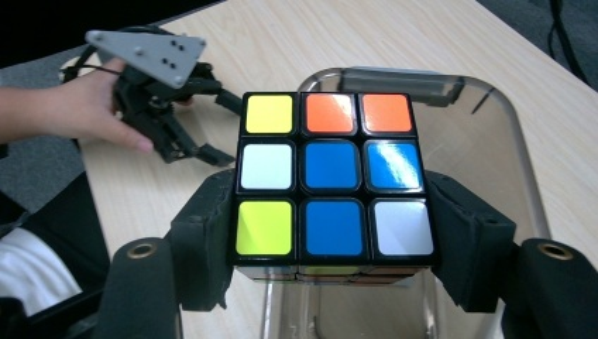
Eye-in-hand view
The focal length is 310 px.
Q: Work out how far point (x=48, y=65) is from the camera's viewpoint. In millimeters, please.
A: 1241
Q: What distance separates the container at (x=508, y=163) from the camera, in millimeters?
A: 211
Q: I need to know which of the cube at (x=332, y=185) and point (x=109, y=215) is farther from the camera.
A: point (x=109, y=215)
Q: Find which of point (x=505, y=209) and point (x=131, y=223) lies farther from the camera.
A: point (x=131, y=223)
